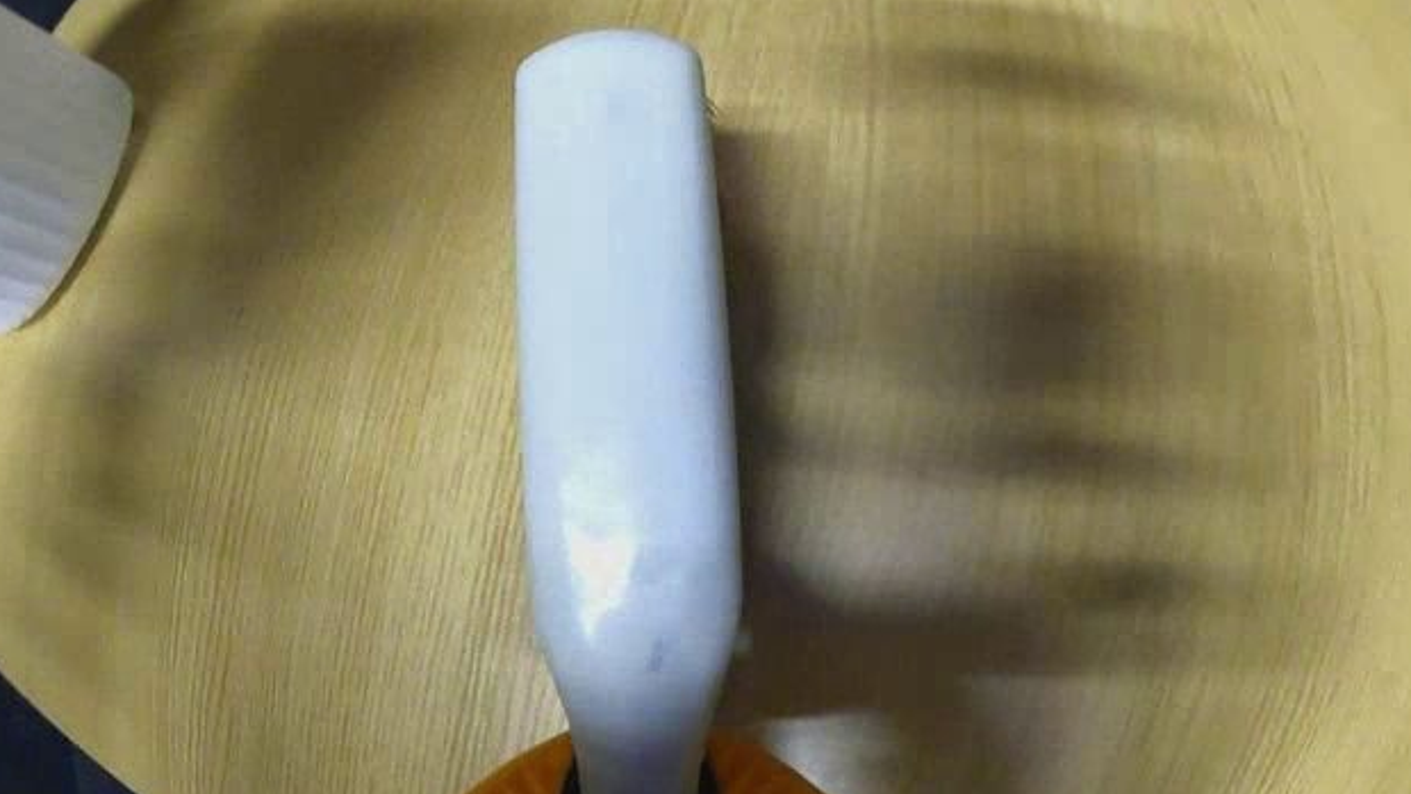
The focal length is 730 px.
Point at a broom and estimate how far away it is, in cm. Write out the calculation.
Position in the image: (626, 376)
Edges: (529, 576), (741, 564)
Apparent size = sqrt((741 - 529)**2 + (576 - 564)**2) = 212 px
Physical size ~ 3.0 cm
Depth = focal length * physical size / apparent size = 730 * 3.0 / 212 = 10.3 cm
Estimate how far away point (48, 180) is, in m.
0.218
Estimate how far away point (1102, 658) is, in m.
0.127
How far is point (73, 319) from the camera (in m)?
0.245
